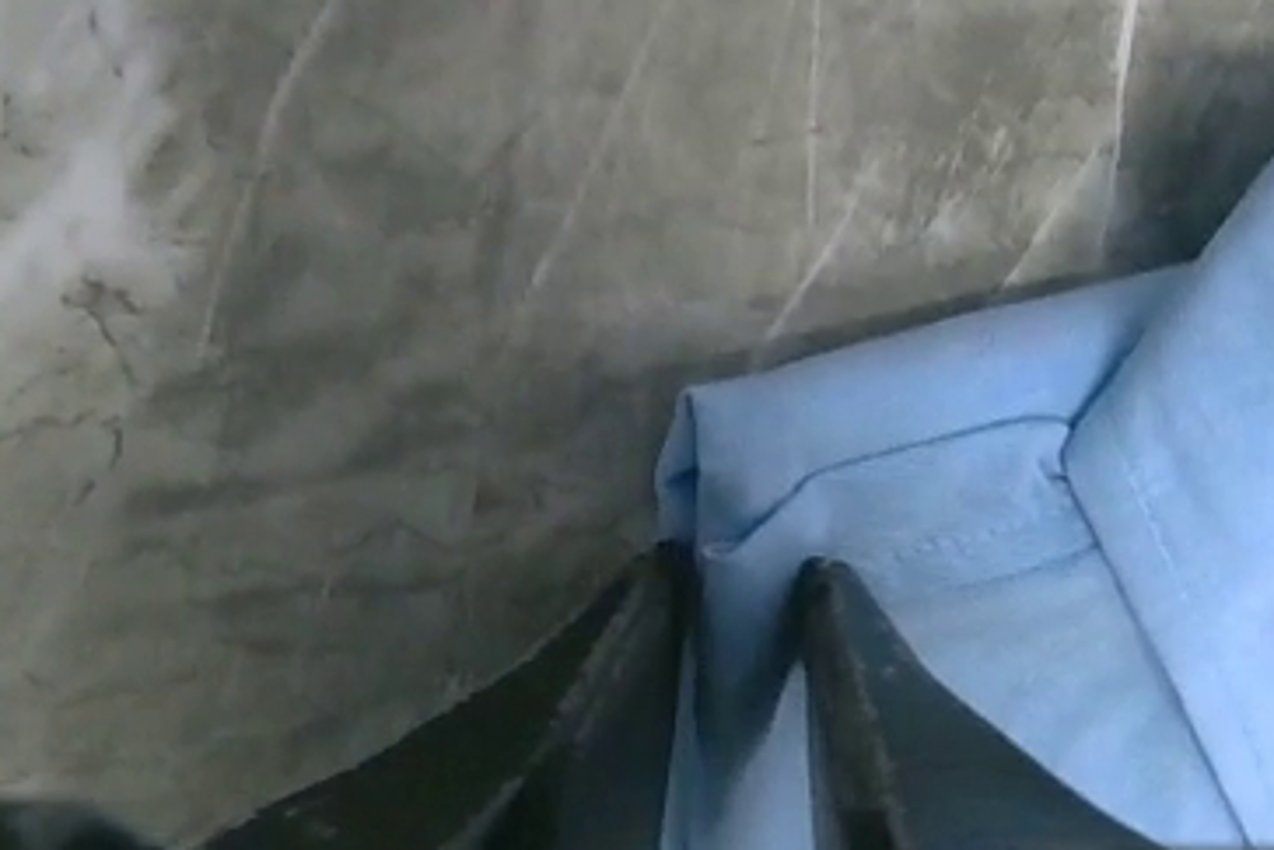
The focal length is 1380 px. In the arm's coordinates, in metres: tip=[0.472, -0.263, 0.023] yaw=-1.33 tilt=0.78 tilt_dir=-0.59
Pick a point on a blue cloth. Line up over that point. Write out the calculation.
Blue cloth: at (1209, 519)
Going straight down, the gripper lands at: (735, 584)
Error right in the image ~ 0.056 m
Error up in the image ~ 0.000 m
Image right, in the arm's axes = (cos(yaw), sin(yaw)) = (cos(-1.33), sin(-1.33)) = (0.238, -0.971)
Image up, in the arm's axes = (-sin(yaw), cos(yaw)) = (0.971, 0.238)
Move = error right * image right + error up * image up = 0.056 * (0.238, -0.971) + 0.000 * (0.971, 0.238) = (0.013, -0.054) m
New position = tip + move = (0.472, -0.263) + (0.013, -0.054) = (0.485, -0.317) m
Distance to move = sqrt(0.013**2 + (-0.054)**2) = 0.056 m
Lined up already (within 0.02 m)? 0.056 >= 0.02, so no
